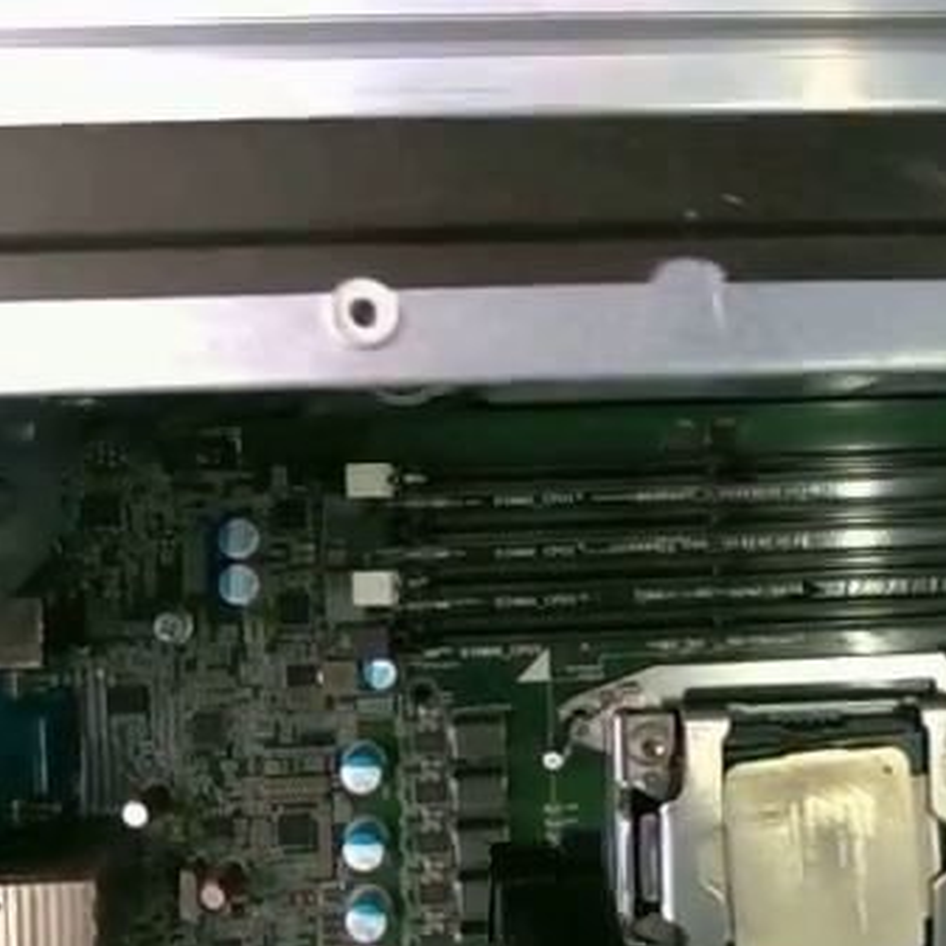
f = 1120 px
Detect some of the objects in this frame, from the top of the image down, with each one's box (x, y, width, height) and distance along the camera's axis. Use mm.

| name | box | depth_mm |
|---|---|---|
| blue silver capacitor | [216, 517, 45, 44] | 215 |
| blue silver capacitor | [216, 564, 45, 45] | 215 |
| blue silver capacitor | [359, 657, 40, 36] | 215 |
| blue silver capacitor | [340, 741, 47, 56] | 214 |
| blue silver capacitor | [340, 817, 47, 59] | 213 |
| blue silver capacitor | [345, 887, 48, 59] | 214 |

